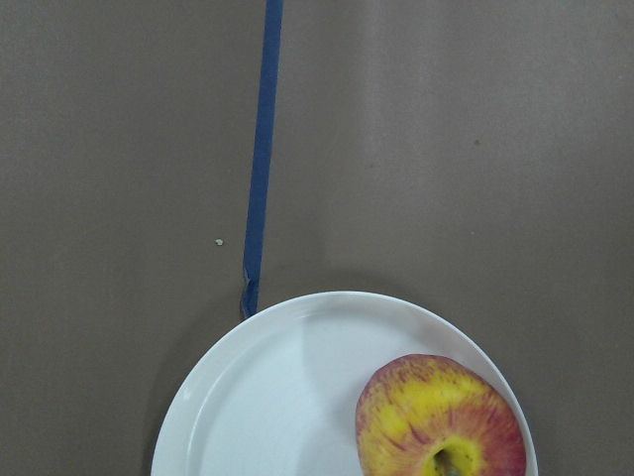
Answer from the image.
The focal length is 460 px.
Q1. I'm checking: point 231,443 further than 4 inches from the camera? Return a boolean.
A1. true

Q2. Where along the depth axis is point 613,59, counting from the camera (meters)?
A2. 0.263

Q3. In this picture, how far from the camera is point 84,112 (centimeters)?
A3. 25.9

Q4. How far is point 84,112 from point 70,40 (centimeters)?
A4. 4.5

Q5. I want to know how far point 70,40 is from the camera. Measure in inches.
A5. 10.4

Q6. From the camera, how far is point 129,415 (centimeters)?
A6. 24.2

